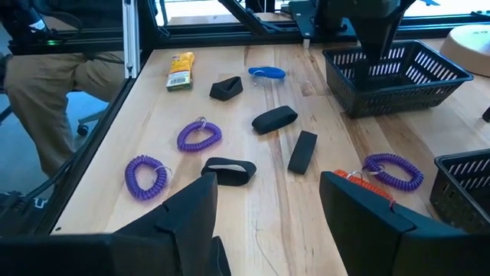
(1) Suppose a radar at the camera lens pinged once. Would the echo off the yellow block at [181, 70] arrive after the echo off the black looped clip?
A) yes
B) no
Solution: A
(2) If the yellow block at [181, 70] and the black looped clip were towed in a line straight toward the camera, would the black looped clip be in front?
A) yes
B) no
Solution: A
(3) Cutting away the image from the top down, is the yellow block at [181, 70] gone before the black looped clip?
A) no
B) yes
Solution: B
